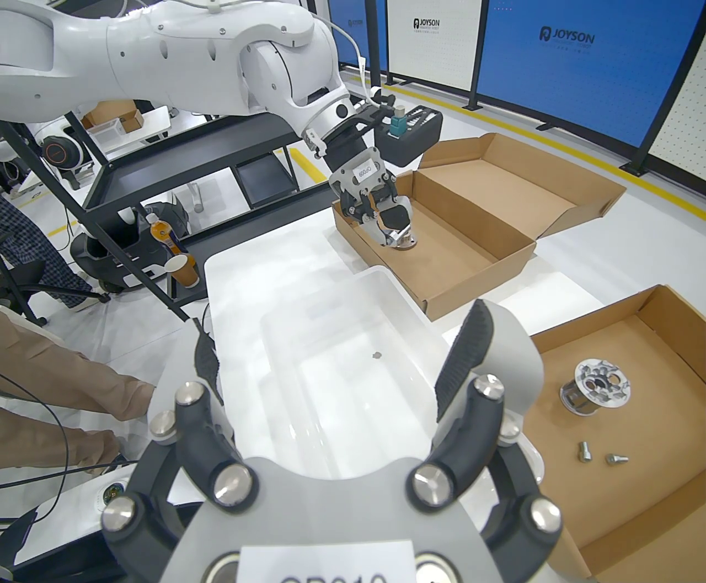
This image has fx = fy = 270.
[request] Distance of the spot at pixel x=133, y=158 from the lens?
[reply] Depth: 868 millimetres.
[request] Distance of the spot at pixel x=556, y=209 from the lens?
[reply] Depth: 465 millimetres.
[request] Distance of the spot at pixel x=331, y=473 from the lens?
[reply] Depth: 312 millimetres.
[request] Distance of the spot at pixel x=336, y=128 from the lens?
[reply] Depth: 311 millimetres.
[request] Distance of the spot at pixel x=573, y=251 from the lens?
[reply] Depth: 1185 millimetres.
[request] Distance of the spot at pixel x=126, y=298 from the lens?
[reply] Depth: 1506 millimetres.
